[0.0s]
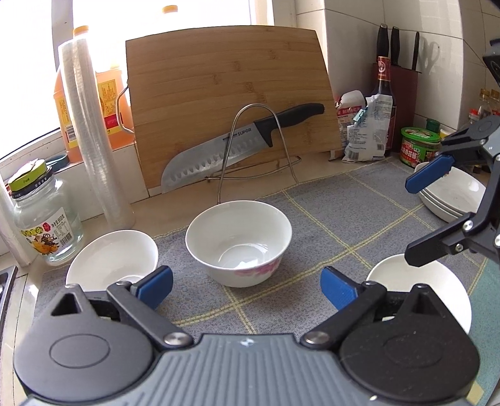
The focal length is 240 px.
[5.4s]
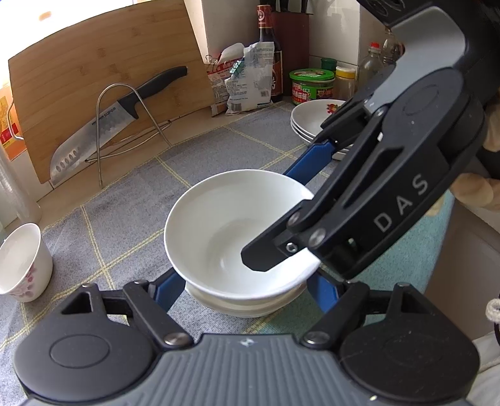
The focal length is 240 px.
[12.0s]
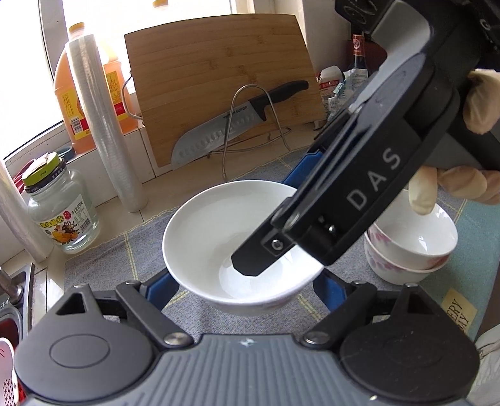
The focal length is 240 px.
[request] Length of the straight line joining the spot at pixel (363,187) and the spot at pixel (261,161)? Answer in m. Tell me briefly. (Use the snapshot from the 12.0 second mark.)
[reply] I'd say 0.388 m.
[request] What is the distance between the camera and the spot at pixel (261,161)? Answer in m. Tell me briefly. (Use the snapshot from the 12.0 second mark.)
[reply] 0.442 m from the camera.
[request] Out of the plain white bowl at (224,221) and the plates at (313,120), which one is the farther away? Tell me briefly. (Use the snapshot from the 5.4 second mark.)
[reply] That's the plates.
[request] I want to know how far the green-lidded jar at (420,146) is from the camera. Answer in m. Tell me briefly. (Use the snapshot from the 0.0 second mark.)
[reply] The depth is 0.422 m.
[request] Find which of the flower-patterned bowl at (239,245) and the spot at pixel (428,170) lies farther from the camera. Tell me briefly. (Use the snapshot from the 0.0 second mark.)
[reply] The flower-patterned bowl at (239,245) is deeper.
